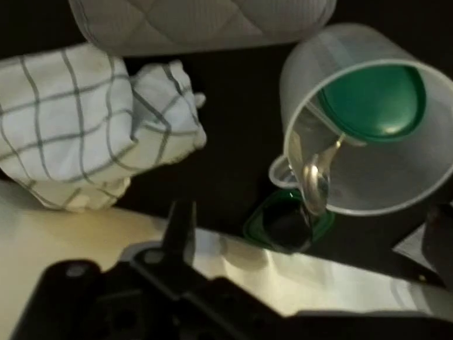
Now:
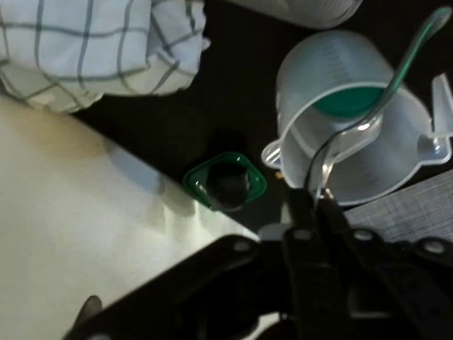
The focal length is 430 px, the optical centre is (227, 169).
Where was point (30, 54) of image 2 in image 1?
[41, 169]
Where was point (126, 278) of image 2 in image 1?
out of view
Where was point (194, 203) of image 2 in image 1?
[265, 252]
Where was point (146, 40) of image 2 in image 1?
[131, 118]
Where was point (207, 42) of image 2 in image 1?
[201, 96]
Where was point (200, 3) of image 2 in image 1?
[177, 64]
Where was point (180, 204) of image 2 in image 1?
[249, 258]
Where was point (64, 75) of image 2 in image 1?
[71, 177]
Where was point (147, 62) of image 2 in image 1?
[133, 138]
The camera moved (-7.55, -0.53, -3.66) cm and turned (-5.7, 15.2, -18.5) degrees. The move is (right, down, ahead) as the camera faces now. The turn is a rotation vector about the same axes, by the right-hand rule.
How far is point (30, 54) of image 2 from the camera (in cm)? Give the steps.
Match in image 1: (41, 169)
Lens distortion: small
With the camera's turn undone = (41, 169) rotated by (5.7, -15.2, 18.5) degrees = (-98, 32)
Disparity in x = -98 - 30 = -128 px
Pixels from centre = -98 - 227 = -325 px
Depth = (focal length · move right - pixels from centre · move ahead) / disparity = (430 · (-7.55) - (-325) · (-3.66)) / (-128) = (-3246.5 - 1189.5) / (-128) = -4436 / (-128) = 34.7 cm
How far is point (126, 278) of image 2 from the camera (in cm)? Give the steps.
Match in image 1: out of view, so can't triangulate
Depth ≈ 41.9 cm
